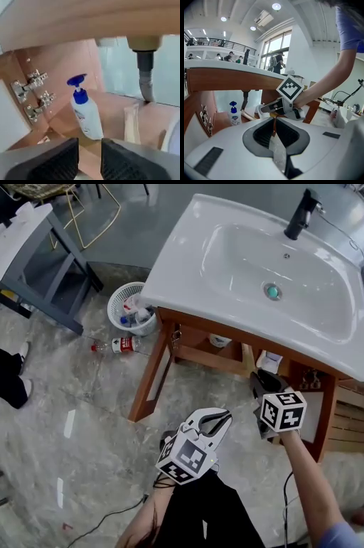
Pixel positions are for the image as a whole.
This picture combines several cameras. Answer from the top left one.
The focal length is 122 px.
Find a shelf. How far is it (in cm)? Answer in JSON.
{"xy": [109, 106], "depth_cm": 39.7}
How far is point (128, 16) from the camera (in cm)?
6.8
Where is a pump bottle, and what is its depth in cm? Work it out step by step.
Location: (86, 111)
Edge pixels: (74, 112), (97, 104)
Apparent size = √((97 - 74)² + (112 - 104)²) = 24 px
True size ≈ 5.2 cm
Depth = focal length · true size / apparent size = 122 · 5.2 / 24 = 26.4 cm
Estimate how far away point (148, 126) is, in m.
0.292
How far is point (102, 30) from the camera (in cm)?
8.4
